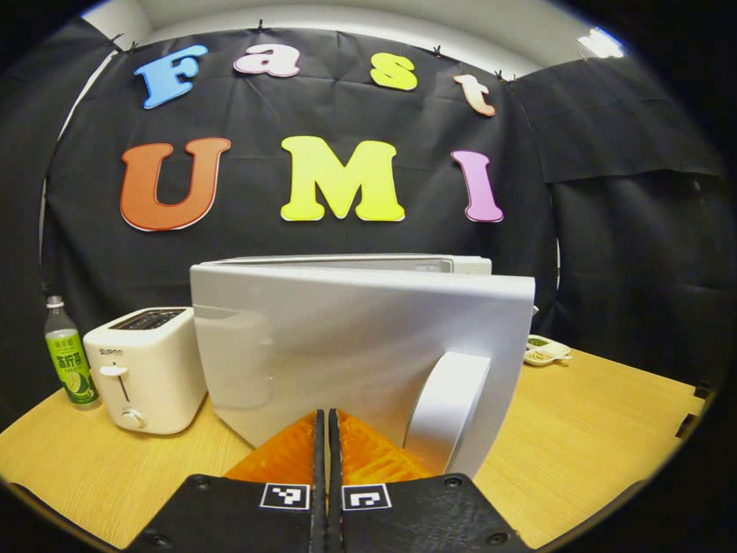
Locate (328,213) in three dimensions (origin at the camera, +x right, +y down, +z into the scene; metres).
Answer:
(-0.104, -0.193, 0.728)

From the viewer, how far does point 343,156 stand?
739mm

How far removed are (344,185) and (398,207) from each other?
172mm

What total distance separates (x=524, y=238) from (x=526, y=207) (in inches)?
5.73

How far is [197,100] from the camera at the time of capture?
56.1 cm

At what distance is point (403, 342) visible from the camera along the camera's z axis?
14.0 cm

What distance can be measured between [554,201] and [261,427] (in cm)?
130.9

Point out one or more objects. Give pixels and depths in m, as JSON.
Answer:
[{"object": "handle", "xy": [448, 407], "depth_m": 0.106}, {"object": "toaster", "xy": [147, 367], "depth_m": 0.228}]

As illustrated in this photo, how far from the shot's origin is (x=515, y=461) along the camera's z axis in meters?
0.225

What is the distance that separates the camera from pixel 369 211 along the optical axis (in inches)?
30.15

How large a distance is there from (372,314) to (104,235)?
30.99 inches

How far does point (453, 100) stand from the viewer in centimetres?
85.9

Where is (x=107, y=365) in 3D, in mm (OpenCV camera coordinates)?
(-303, 117, 203)

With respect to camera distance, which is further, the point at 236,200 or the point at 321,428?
the point at 236,200

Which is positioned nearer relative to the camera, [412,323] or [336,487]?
[336,487]

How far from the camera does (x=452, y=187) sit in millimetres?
834

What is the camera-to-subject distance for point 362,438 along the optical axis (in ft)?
0.350

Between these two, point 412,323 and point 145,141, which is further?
point 145,141
